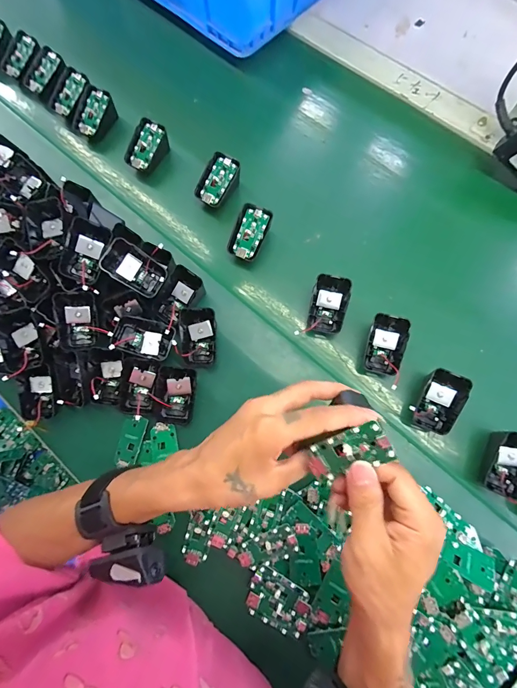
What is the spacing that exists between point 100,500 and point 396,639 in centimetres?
24.1

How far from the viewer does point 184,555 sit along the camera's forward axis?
37.7 centimetres

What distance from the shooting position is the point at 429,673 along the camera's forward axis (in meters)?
0.329

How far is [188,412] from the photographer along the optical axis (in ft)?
1.329

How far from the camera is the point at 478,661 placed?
318 millimetres

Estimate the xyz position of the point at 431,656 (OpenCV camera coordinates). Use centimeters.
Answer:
(16.8, 30.3, 32.6)

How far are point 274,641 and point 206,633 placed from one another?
80 mm

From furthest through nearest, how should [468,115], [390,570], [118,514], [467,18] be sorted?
[467,18] → [468,115] → [118,514] → [390,570]

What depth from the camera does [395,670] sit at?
233mm

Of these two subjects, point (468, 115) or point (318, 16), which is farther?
point (318, 16)

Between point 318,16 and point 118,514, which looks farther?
point 318,16

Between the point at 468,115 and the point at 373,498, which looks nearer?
the point at 373,498

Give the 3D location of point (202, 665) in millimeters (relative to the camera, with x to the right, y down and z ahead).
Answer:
(-46, 266, 278)

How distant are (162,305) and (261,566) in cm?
32.0

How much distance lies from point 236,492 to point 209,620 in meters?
0.217

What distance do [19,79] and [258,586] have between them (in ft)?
2.655

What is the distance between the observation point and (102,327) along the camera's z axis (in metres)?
0.402

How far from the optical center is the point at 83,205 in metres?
0.432

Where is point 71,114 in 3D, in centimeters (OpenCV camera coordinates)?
(-28.5, -35.1, 51.3)

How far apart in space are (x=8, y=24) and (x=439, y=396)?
33.81 inches

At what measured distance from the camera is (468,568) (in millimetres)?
339

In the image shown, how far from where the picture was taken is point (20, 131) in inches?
21.06

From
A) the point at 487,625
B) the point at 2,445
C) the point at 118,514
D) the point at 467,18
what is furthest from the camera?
the point at 2,445
